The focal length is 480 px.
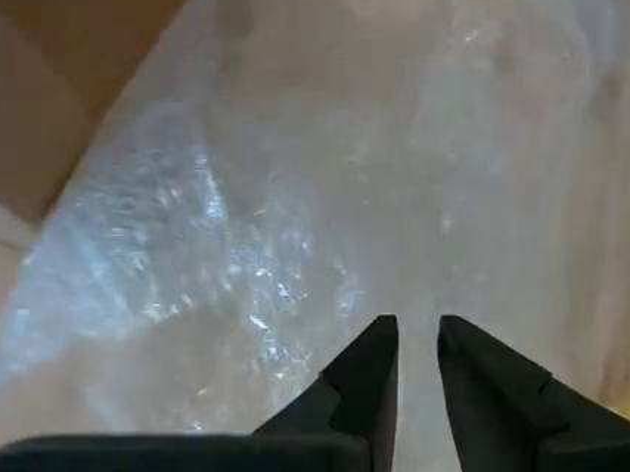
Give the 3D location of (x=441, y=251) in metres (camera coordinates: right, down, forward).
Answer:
(0.070, 0.008, 0.255)

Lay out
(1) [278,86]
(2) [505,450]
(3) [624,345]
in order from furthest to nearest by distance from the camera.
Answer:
1. (1) [278,86]
2. (3) [624,345]
3. (2) [505,450]

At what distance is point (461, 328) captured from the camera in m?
0.094

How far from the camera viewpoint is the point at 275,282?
25.0 centimetres

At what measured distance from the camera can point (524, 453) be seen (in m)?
0.057

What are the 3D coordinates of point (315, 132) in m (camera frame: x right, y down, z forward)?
(0.001, -0.060, 0.282)

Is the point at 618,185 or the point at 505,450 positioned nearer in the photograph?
the point at 505,450

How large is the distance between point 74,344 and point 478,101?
0.260 meters

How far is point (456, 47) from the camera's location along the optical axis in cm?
30.4

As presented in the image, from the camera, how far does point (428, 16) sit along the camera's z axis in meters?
0.313

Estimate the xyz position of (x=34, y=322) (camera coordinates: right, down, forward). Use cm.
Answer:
(-13.3, 4.2, 24.6)

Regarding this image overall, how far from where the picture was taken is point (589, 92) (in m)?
0.293

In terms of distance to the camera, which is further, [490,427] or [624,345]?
[624,345]

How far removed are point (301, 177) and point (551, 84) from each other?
174 millimetres

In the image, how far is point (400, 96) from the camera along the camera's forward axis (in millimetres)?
291

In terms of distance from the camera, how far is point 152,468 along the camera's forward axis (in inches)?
1.42

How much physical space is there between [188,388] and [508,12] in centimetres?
30.7

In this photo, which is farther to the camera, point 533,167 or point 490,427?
point 533,167

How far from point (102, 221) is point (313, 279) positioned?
112 mm

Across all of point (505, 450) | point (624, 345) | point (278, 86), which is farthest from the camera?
point (278, 86)

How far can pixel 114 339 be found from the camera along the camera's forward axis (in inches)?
9.50

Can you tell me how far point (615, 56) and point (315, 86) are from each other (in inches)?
8.11
